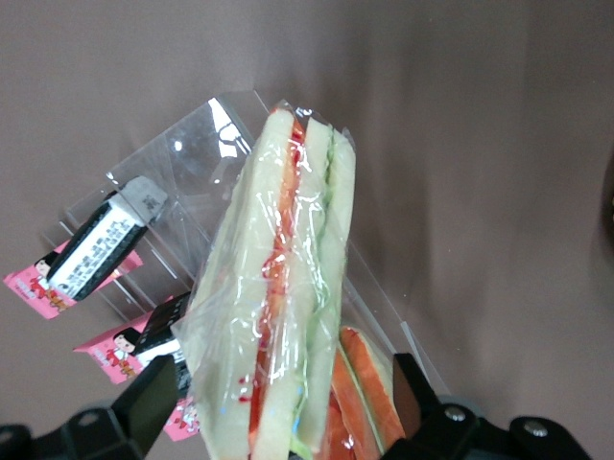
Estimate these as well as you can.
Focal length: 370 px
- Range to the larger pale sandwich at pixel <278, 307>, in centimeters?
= 14.0
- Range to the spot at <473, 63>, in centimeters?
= 31.5
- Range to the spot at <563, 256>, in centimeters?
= 38.6
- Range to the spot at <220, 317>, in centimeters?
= 14.4
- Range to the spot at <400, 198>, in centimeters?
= 36.1
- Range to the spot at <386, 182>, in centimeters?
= 35.5
